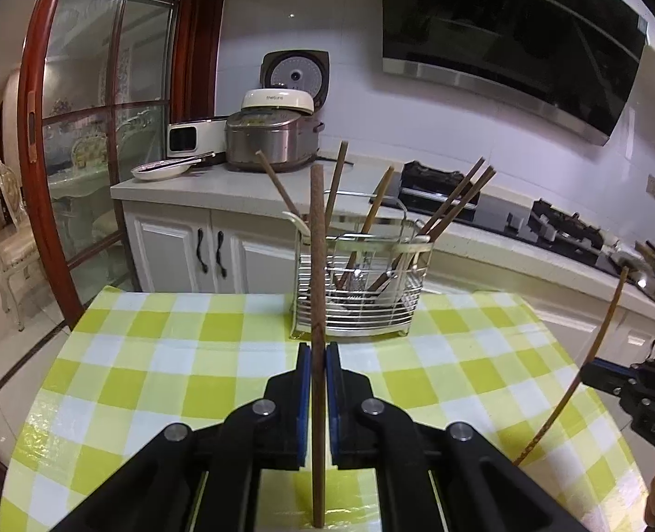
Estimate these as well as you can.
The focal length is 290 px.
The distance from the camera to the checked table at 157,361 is 29 cm.
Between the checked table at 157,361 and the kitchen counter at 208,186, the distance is 47 cm.
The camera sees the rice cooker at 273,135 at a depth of 72 cm.
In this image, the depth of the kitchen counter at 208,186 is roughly 63 cm.
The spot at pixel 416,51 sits 69 cm from the camera.
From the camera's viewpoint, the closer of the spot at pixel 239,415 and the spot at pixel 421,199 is the spot at pixel 239,415.
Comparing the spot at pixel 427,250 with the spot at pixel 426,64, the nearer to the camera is the spot at pixel 427,250.
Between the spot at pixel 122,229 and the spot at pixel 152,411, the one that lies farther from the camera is the spot at pixel 122,229.
